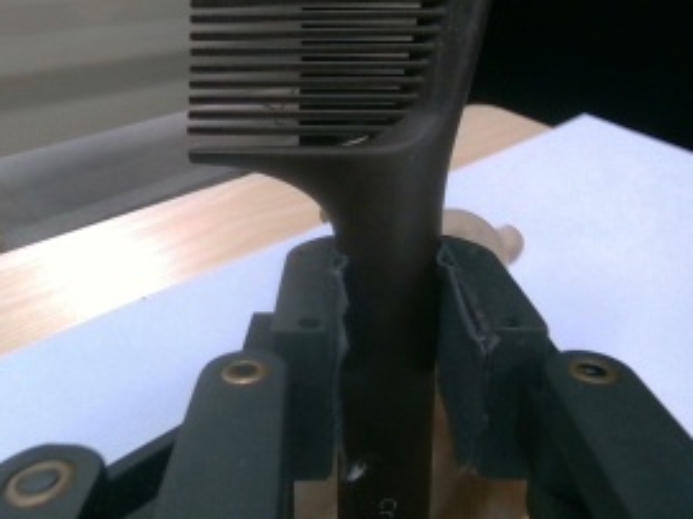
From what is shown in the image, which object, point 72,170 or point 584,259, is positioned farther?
point 72,170

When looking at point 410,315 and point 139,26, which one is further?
point 139,26

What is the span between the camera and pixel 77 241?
30.3cm

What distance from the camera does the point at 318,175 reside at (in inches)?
3.28

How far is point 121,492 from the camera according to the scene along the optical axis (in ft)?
0.21

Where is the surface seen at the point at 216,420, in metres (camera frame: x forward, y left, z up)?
(0.061, 0.014, -0.018)

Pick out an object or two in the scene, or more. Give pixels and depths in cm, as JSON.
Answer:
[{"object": "comb", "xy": [392, 136], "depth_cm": 8.4}]

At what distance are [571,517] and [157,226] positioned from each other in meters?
0.29

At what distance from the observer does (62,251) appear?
0.968 ft

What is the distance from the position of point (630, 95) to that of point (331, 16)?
924mm

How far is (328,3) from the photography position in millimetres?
81

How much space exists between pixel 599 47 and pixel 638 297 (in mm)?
751

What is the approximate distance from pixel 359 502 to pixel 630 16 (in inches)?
36.84

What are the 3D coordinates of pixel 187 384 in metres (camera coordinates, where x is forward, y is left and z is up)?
(0.204, 0.059, -0.046)

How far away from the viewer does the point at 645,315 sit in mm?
261

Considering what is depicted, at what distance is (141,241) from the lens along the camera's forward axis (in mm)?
308

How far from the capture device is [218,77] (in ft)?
0.27

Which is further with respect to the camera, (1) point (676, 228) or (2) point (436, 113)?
(1) point (676, 228)
